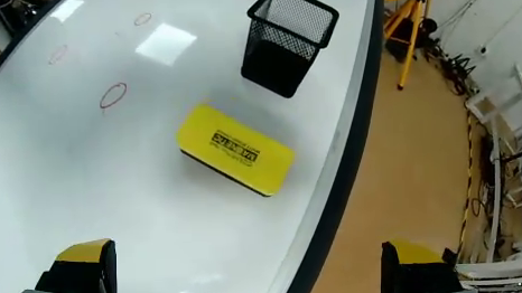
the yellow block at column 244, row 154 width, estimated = 0.05 metres
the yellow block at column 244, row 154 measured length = 0.11 metres
